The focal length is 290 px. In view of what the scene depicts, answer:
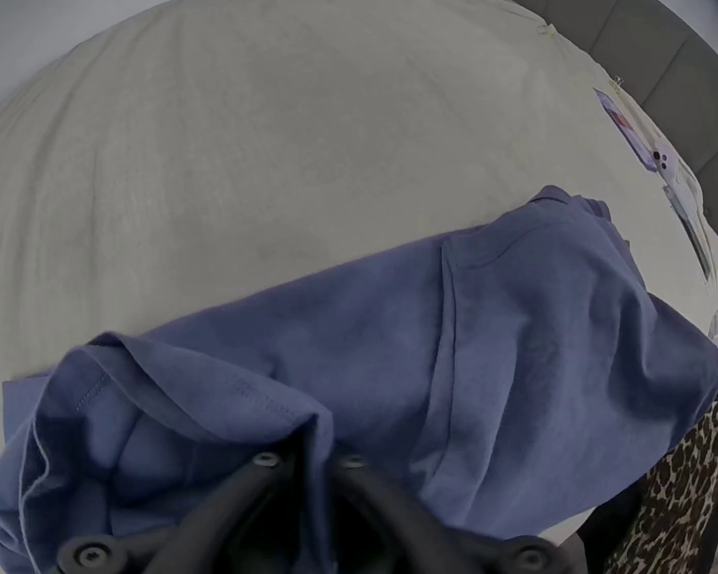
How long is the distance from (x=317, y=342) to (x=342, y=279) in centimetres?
3.1

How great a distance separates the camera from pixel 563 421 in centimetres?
11.6

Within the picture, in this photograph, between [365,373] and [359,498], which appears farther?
[365,373]

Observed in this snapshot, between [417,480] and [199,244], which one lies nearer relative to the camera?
[417,480]

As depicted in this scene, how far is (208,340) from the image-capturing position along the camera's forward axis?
11.3cm

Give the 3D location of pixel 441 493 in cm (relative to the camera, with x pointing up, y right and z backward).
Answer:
(-8.8, 3.9, -10.4)

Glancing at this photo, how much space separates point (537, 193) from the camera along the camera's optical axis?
0.599 feet

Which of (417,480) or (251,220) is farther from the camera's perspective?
(251,220)

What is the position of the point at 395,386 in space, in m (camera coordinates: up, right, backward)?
(-0.042, 0.016, -0.120)

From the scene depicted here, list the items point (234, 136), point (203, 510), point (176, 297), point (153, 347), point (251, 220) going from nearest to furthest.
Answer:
1. point (203, 510)
2. point (153, 347)
3. point (176, 297)
4. point (251, 220)
5. point (234, 136)

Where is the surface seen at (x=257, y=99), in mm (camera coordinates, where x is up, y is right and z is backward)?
(141, -68, -179)

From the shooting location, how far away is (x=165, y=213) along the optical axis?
0.441 ft

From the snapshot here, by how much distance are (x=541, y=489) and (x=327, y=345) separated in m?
0.136

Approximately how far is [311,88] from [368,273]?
0.161 meters

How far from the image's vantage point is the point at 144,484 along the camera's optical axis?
0.277 feet

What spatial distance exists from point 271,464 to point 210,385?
0.038m

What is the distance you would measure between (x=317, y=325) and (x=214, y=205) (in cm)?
8.7

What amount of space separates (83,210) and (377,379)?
0.674ft

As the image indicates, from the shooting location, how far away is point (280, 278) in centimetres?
13.0

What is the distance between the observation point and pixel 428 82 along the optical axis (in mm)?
218

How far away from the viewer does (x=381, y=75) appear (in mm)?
211

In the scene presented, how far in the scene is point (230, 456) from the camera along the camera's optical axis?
9.8 cm

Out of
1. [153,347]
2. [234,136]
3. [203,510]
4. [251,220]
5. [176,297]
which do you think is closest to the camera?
[203,510]
